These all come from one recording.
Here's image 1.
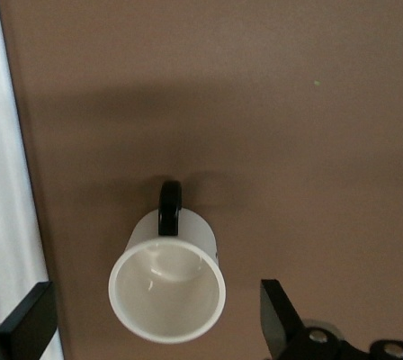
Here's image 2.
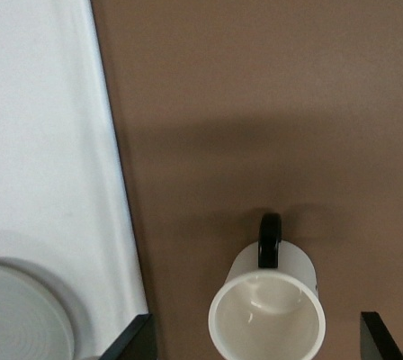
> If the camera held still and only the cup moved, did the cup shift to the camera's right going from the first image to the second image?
yes
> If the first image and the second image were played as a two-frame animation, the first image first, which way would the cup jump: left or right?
right
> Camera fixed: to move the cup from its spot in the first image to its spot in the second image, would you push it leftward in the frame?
no
